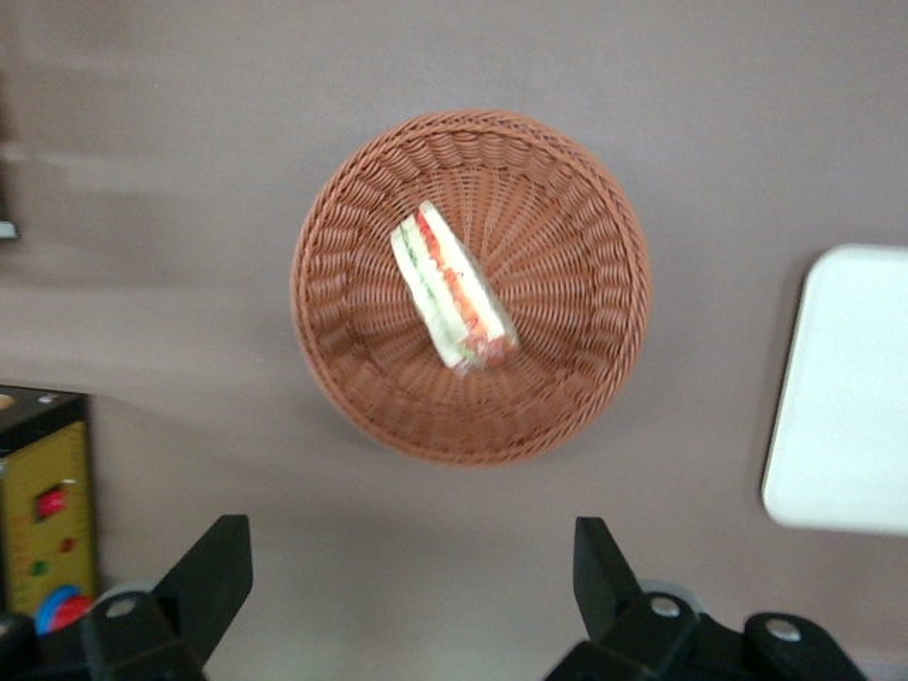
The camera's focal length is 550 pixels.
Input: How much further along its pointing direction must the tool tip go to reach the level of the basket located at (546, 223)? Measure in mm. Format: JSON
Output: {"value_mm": 331}
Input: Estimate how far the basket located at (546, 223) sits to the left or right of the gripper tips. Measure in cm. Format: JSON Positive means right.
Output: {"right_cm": 9.1}
